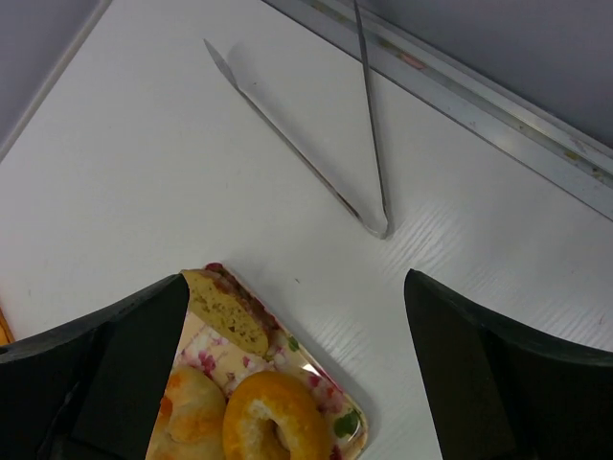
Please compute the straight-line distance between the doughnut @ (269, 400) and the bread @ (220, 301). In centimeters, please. 9.0 cm
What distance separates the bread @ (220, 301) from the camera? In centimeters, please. 32.5 cm
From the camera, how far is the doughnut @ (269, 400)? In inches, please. 11.7 in
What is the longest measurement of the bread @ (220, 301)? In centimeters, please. 9.8 cm
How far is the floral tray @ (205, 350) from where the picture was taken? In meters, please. 0.365 m
